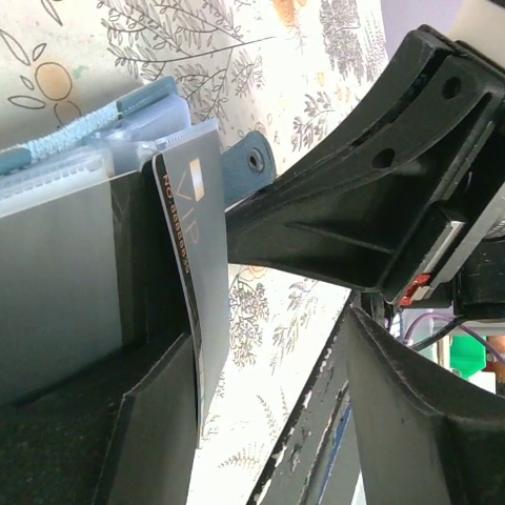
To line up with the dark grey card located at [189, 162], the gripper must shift left.
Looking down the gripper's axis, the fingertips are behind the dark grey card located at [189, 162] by 2 centimetres.
